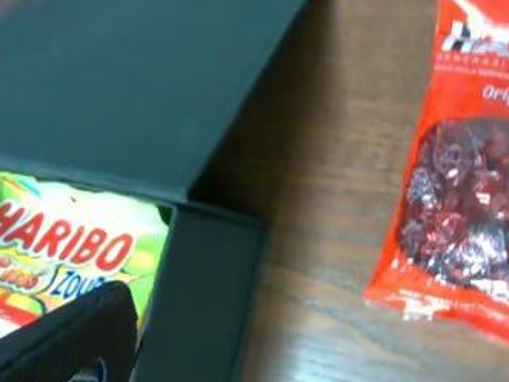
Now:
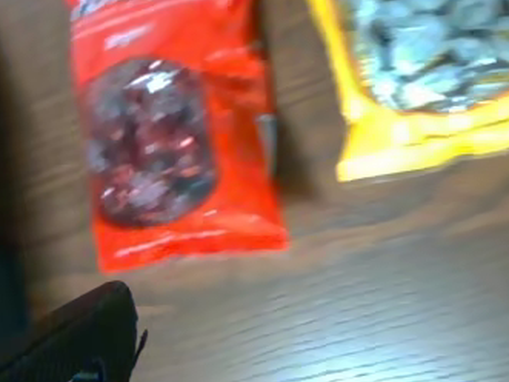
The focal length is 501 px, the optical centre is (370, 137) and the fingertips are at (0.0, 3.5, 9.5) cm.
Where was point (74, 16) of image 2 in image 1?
[445, 46]
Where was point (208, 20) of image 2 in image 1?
out of view
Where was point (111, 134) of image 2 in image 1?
[449, 176]
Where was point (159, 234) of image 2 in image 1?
[463, 297]
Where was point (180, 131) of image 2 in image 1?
out of view
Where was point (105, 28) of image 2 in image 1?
[484, 75]
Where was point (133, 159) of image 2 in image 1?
[464, 211]
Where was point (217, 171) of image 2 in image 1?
out of view
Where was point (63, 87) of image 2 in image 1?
[385, 98]
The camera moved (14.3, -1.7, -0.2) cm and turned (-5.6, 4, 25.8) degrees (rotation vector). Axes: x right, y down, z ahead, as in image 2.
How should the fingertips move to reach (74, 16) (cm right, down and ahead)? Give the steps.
In image 1: (445, 46)
Lens distortion: small
Corrected for the turn = (445, 46) rotated by (5.6, -4, -25.8) degrees = (353, -20)
Parallax in x = 353 - 74 = 279 px
Pixels from centre = 353 - 370 = -17 px
Depth = (focal length × move right - pixels from centre × move ahead) / parallax = (501 × 14.3 - (-17) × (-0.2)) / 279 = (7164.3 - 3.4) / 279 = 7160.9 / 279 = 25.7 cm
Right of the camera ≈ -15.4 cm
Down from the camera ≈ -6.3 cm
From the fingertips = (right, down, depth) - fingertips = (-15.4, -6.3, 25.7) - (0.0, 3.5, 9.5) = (-15.4, -9.8, 16.2) cm
Between the fingers? no
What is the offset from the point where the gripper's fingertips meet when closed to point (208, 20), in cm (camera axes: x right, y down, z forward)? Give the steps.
In image 1: out of view, so can't triangulate
Depth by eye ≈ 22.0 cm
Right of the camera = (x - centre x) × depth / focal length = (208 - 370) × 22.0 / 501 = -7.1 cm
Down from the camera = (y - centre y) × depth / focal length = (20 - 137) × 22.0 / 501 = -5.1 cm
From the fingertips = (right, down, depth) - fingertips = (-7.1, -5.1, 22.0) - (0.0, 3.5, 9.5) = (-7.1, -8.6, 12.5) cm
Between the fingers? no
